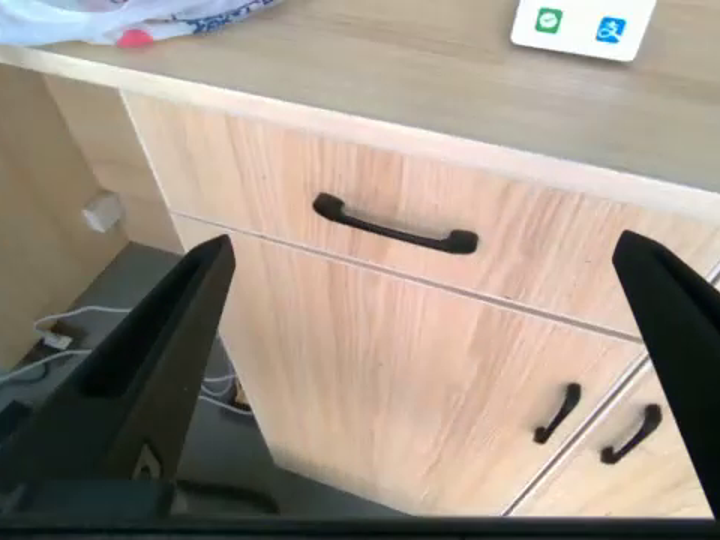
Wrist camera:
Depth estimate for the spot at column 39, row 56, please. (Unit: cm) approximately 35 cm
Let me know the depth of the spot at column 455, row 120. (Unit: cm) approximately 31 cm
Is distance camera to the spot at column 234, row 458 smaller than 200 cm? yes
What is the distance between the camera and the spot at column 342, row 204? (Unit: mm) approximately 375 mm
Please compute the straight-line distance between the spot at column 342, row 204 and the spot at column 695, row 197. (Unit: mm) approximately 234 mm
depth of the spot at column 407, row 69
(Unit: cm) approximately 35 cm
